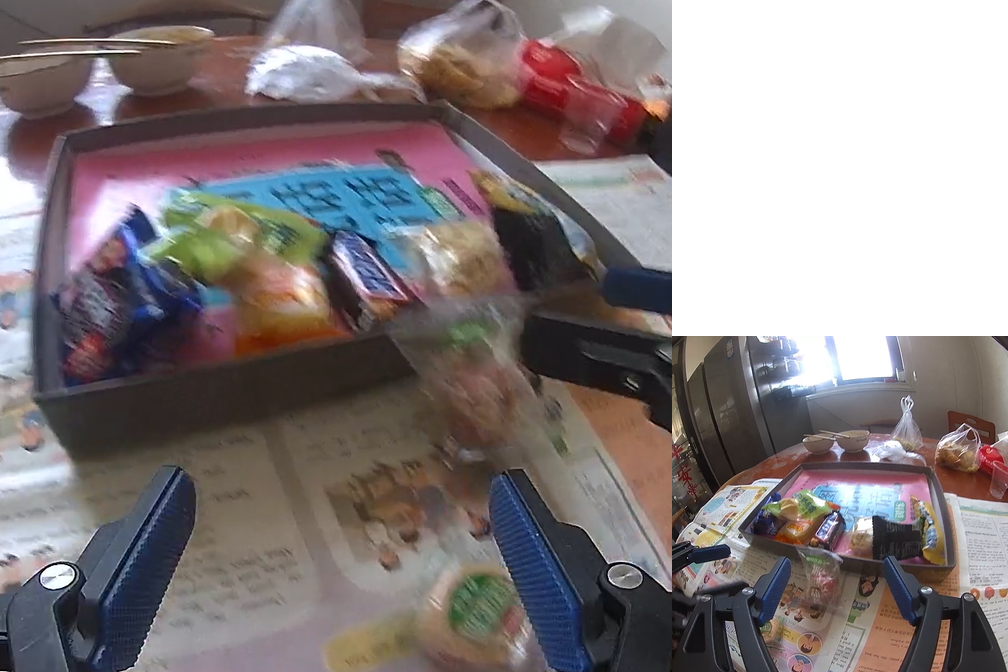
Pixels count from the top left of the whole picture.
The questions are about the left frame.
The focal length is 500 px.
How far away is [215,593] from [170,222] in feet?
0.511

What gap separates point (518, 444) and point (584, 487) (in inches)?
1.42

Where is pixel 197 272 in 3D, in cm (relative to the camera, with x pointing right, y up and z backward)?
(-5.0, 2.3, -17.4)

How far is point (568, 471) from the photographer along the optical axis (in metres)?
0.195

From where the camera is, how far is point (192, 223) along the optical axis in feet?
0.592

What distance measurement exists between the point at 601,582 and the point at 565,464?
0.140 metres

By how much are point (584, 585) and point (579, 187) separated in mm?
407

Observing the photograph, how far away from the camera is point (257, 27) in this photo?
110.3 centimetres

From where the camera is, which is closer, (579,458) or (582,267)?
(579,458)

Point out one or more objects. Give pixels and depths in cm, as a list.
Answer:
- round green-labelled snack (475, 616): 12.8 cm
- shallow grey tray (212, 393): 17.2 cm

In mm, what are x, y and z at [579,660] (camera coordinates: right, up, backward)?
(38, -51, -59)

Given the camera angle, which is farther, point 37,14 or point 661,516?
point 37,14

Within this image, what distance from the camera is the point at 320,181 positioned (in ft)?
1.031

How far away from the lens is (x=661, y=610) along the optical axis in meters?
0.060

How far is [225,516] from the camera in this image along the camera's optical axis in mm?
166

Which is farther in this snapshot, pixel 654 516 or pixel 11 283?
pixel 11 283

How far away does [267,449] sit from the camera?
0.616 ft

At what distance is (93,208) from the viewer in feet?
0.866
